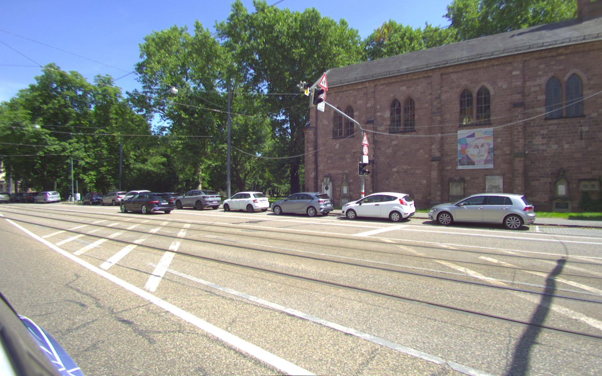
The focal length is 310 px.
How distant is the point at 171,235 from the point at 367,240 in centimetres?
689

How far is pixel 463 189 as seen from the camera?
20.5 metres

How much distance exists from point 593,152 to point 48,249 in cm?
2520

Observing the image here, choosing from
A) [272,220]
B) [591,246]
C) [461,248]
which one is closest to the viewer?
[461,248]

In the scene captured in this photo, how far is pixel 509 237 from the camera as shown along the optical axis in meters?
10.9

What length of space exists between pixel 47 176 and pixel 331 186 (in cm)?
5585

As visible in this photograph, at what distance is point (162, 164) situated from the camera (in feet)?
190

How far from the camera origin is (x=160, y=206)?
19854 mm

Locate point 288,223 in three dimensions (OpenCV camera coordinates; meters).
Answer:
(-0.40, 1.83, 16.10)

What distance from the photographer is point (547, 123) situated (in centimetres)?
1846

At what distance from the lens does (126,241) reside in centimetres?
971

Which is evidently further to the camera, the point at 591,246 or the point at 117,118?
the point at 117,118

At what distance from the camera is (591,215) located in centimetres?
1617

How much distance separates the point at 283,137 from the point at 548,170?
98.1ft

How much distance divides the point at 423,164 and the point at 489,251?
14776 mm

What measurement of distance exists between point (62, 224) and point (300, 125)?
2525cm

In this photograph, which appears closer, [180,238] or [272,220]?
[180,238]

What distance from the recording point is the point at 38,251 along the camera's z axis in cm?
832

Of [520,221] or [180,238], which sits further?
[520,221]

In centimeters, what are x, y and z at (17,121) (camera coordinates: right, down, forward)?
(-3609, -826, 4049)

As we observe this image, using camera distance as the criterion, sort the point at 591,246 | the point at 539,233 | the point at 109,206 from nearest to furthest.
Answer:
1. the point at 591,246
2. the point at 539,233
3. the point at 109,206

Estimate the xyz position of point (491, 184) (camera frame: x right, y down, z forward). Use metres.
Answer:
(12.33, -0.13, 19.73)

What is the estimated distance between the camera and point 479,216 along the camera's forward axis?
44.9 ft
